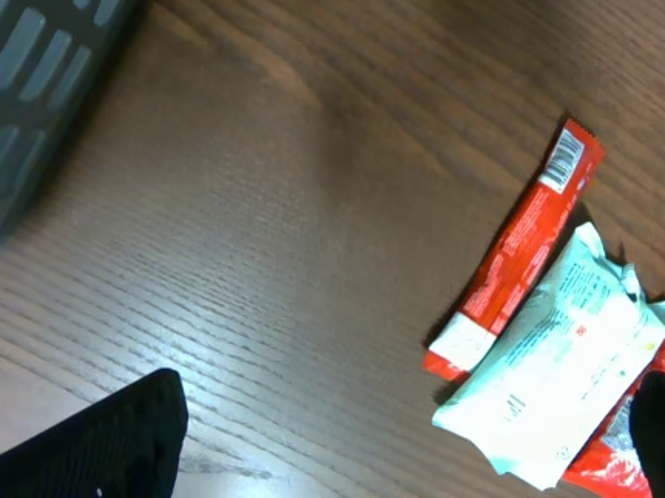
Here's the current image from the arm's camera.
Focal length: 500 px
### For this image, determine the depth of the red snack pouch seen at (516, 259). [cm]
27 cm.

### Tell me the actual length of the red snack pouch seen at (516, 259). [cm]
15 cm.

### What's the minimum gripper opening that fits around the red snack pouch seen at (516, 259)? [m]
0.03 m.

